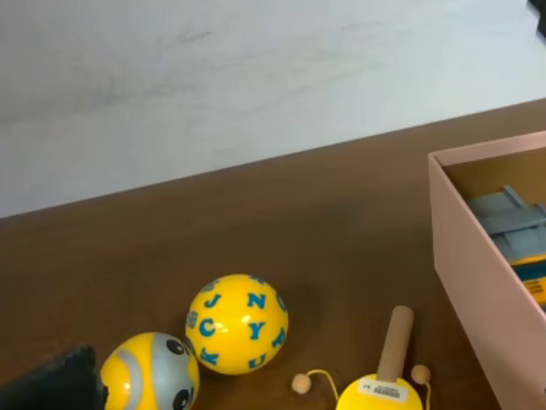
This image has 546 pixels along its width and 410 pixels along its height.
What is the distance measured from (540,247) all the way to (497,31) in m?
0.41

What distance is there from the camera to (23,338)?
1.353 ft

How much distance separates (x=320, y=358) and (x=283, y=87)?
363 millimetres

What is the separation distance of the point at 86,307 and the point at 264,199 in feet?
0.68

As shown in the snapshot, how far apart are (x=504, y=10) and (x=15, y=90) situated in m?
0.59

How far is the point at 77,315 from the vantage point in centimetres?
42.3

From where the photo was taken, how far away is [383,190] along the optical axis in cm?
49.2

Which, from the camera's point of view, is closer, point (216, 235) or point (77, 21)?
point (216, 235)

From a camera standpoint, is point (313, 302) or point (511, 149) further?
point (313, 302)

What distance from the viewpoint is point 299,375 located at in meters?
0.30

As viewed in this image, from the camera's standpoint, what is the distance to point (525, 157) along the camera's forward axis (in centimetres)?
31.2

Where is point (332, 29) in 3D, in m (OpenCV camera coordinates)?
(0.071, -0.208, 0.552)

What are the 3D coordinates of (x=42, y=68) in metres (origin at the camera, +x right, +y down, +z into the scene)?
(-0.254, -0.152, 0.554)

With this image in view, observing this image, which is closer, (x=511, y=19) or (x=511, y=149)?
(x=511, y=149)

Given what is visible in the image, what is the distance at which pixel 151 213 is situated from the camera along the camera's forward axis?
0.56 metres

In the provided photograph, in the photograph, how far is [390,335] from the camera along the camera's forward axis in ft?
0.99

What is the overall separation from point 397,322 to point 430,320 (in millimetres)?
32

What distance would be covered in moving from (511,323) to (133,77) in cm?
49.1

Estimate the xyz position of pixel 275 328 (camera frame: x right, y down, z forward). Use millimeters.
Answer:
(3, 78, 300)

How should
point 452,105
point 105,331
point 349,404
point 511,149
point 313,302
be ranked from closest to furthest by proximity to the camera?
point 349,404 < point 511,149 < point 313,302 < point 105,331 < point 452,105

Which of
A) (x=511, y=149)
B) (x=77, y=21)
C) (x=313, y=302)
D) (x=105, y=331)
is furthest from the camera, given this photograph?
(x=77, y=21)

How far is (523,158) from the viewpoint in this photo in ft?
1.03

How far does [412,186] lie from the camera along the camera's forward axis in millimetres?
485
